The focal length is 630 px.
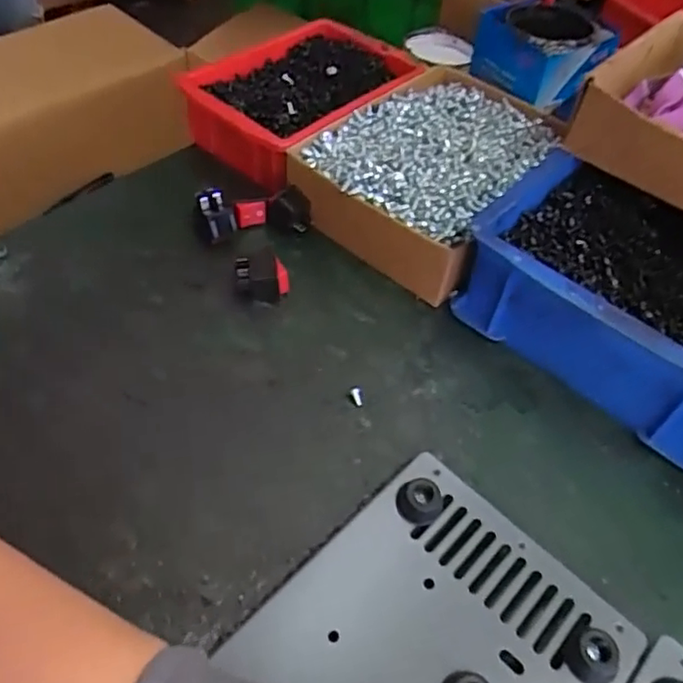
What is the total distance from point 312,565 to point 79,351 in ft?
0.71

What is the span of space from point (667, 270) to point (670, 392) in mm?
119

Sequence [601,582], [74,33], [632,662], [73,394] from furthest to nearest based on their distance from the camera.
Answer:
[74,33], [73,394], [601,582], [632,662]

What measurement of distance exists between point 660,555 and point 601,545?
3.4 centimetres

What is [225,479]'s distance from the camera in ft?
1.23

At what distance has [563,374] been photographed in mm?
433

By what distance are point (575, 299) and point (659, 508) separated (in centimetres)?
13.8

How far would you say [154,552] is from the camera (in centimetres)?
34.1

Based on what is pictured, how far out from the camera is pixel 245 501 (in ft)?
1.20

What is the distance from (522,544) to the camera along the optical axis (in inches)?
13.53

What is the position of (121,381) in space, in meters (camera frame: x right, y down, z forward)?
(-0.143, 0.026, 0.410)

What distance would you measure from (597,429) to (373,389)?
149 millimetres

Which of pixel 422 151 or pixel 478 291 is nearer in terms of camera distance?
pixel 478 291

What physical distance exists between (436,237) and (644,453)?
0.20 metres

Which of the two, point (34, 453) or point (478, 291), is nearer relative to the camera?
point (34, 453)

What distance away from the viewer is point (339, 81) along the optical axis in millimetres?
590

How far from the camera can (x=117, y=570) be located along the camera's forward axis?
0.33 m

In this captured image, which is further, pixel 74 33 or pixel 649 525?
pixel 74 33

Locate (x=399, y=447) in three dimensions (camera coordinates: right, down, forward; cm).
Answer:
(3.6, 6.5, 38.9)

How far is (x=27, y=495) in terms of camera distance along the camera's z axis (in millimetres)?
351

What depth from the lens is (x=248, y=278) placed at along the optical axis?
1.485 feet

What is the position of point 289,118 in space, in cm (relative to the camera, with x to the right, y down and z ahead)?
(-4.5, -19.3, 54.3)

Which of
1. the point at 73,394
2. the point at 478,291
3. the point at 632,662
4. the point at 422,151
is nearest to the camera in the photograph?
the point at 632,662
